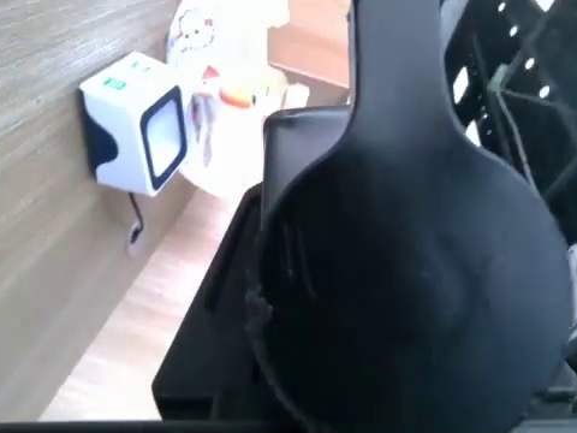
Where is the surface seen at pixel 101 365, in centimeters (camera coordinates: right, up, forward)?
(-22.8, -18.2, 48.4)

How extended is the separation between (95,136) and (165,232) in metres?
0.30

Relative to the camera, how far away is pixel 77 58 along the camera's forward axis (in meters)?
0.33

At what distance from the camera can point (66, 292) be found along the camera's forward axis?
439mm

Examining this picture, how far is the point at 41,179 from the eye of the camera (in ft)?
1.10

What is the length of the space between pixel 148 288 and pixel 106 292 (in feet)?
0.20

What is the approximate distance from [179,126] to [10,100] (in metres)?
0.17

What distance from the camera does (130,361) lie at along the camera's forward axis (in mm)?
496

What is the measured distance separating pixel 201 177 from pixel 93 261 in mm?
205

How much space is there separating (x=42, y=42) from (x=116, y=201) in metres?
0.22

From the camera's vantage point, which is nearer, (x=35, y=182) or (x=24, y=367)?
(x=35, y=182)

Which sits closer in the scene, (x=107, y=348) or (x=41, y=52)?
(x=41, y=52)

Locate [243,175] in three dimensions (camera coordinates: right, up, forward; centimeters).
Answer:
(-6.9, 6.5, 61.0)

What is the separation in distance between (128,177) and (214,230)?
299 millimetres

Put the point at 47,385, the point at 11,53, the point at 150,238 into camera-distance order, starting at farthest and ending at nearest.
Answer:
the point at 150,238
the point at 47,385
the point at 11,53

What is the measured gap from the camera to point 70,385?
0.46 meters

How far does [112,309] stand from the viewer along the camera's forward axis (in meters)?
0.54

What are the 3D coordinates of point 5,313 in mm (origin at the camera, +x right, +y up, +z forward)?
(-250, -86, 352)

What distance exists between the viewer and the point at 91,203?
424mm

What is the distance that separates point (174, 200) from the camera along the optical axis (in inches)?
25.59

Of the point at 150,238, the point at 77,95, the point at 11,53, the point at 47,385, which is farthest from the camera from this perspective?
the point at 150,238

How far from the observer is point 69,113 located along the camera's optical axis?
338 mm

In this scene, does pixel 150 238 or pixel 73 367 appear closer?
pixel 73 367
